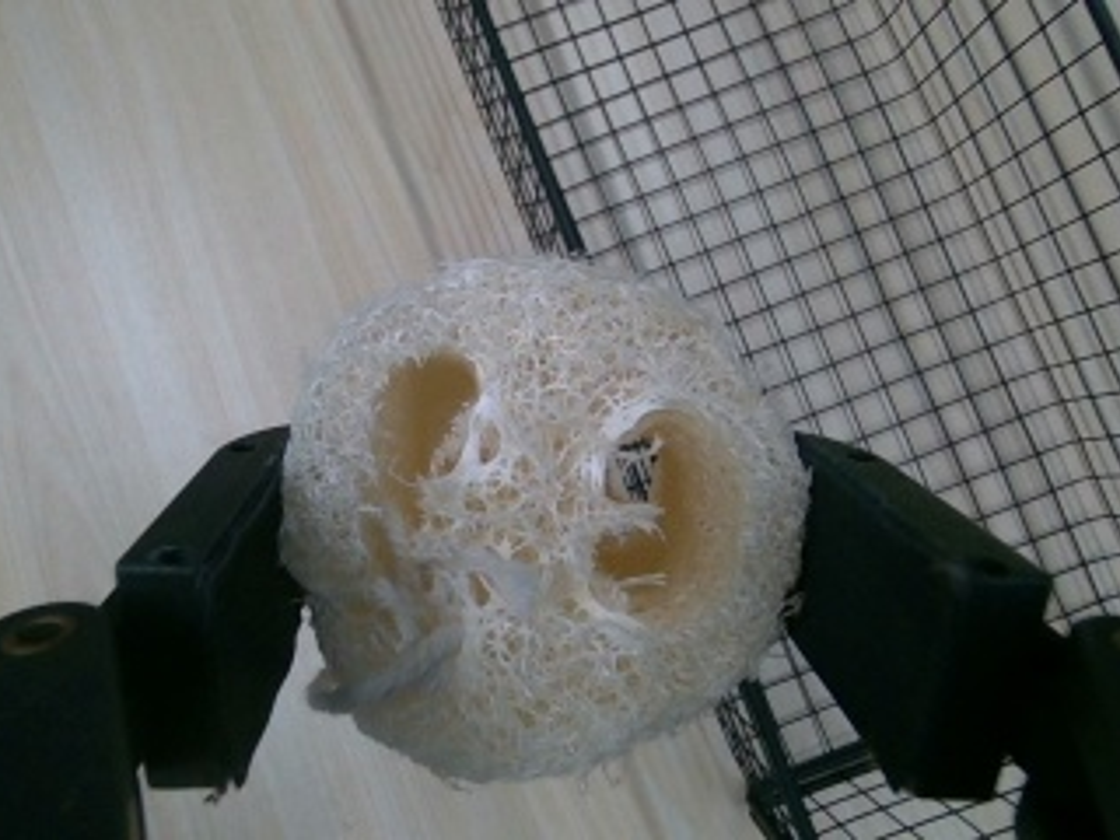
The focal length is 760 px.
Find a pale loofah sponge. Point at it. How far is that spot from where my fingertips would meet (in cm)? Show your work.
Where the fingertips would meet: at (524, 463), depth ≈ 11.2 cm
Pale loofah sponge: at (544, 477), depth ≈ 7.9 cm
Forward = object depth - fingertip depth = 7.9 - 11.2 = -3.3 cm
Right of the fingertips ≈ -0.1 cm
Down from the fingertips ≈ -0.1 cm
Distance = √(forward² + right² + down²) = √((-3.3)² + (-0.1)² + (-0.1)²) = 3.3 cm
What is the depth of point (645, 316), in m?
0.08
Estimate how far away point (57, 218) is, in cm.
27.5
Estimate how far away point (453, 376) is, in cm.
8.3
